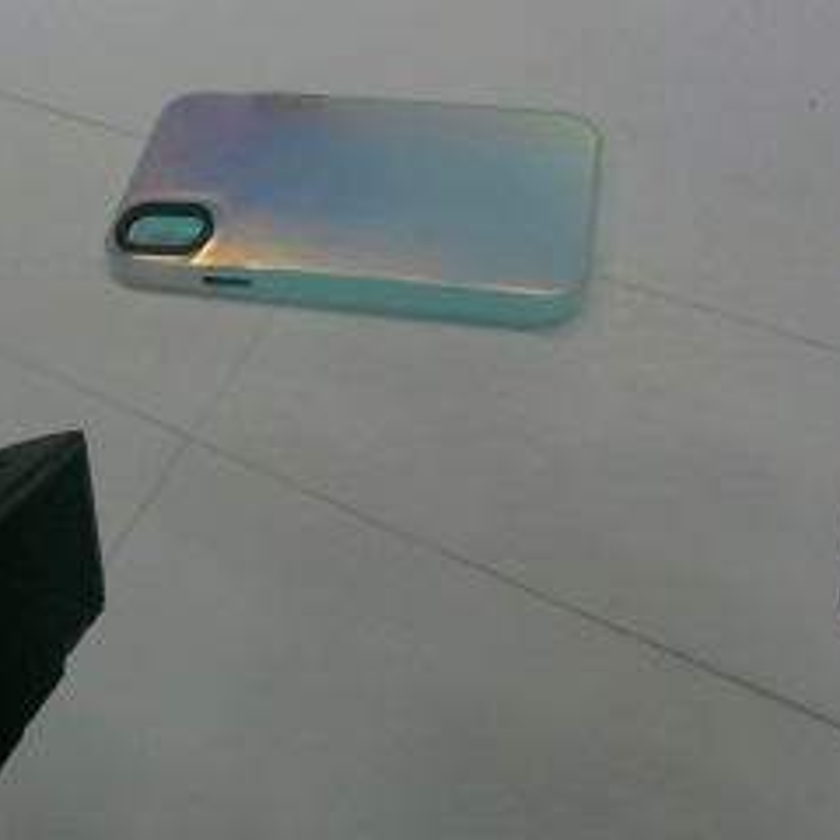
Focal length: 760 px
Estimate depth: the phone case. Report lengths in metres. Leave out the unit.
=> 0.235
how long is the phone case
Report lengths in metres. Leave out the unit.
=> 0.149
